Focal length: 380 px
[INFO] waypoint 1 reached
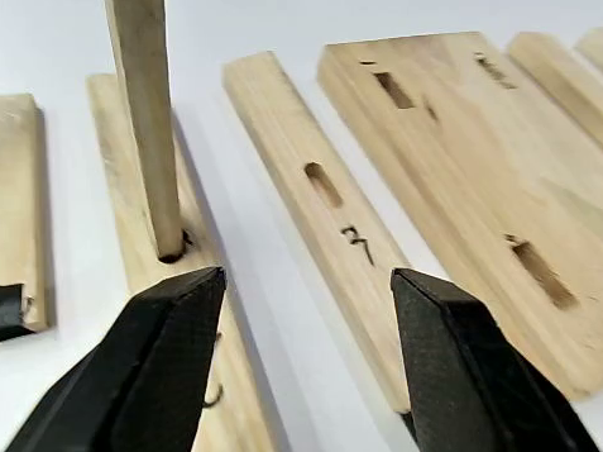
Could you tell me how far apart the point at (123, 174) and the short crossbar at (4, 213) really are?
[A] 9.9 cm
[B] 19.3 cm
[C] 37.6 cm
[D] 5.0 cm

D

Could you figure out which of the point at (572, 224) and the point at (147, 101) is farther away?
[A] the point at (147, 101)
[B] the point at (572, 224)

B

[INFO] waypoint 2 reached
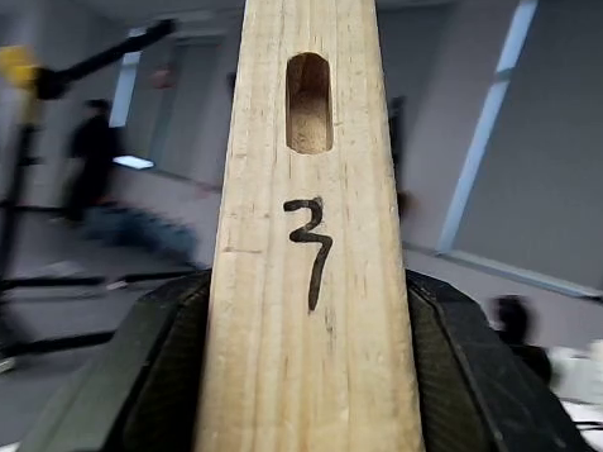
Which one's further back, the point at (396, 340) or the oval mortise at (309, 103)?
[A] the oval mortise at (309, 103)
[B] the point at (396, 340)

A

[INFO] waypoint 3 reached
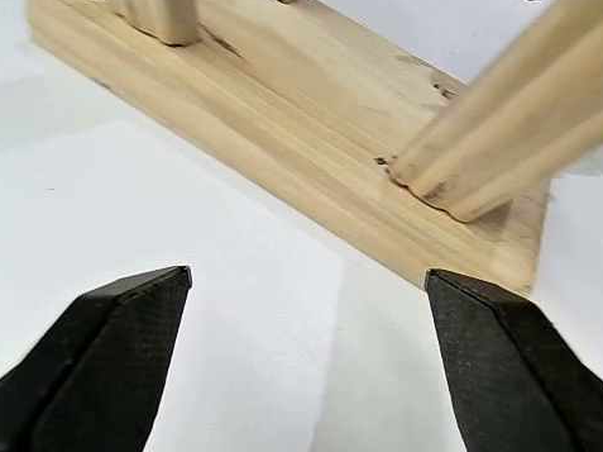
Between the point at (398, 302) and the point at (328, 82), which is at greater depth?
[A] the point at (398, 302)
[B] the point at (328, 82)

B

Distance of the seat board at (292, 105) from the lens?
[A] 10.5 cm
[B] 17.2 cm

B

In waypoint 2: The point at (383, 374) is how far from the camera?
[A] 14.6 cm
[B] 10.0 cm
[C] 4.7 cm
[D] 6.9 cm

D

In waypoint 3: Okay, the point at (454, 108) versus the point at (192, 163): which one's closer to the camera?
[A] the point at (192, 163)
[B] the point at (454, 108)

B

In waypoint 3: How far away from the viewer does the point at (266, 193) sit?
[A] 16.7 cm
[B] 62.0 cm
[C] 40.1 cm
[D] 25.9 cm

A

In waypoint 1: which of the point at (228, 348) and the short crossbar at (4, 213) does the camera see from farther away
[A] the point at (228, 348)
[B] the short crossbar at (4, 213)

B

